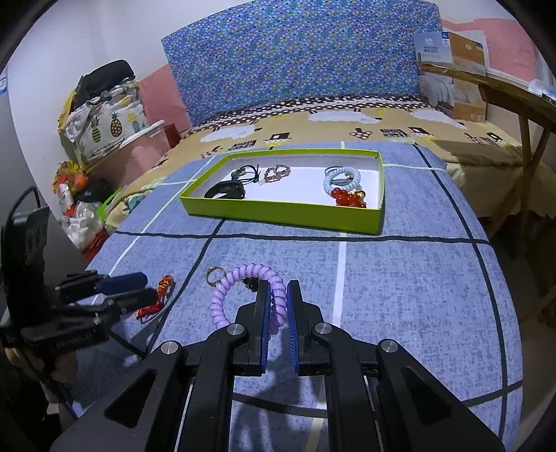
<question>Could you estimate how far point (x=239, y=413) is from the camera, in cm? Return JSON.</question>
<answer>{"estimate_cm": 10.8}</answer>
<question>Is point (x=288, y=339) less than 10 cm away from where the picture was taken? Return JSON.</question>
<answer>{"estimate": false}</answer>
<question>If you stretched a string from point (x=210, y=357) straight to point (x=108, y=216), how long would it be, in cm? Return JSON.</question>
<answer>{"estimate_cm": 99.3}</answer>
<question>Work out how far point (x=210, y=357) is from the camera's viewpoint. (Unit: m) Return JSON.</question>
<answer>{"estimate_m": 0.062}</answer>
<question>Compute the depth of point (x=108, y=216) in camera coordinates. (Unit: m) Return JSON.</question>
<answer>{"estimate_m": 0.735}</answer>
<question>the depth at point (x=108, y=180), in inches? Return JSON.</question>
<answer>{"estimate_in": 37.5}</answer>
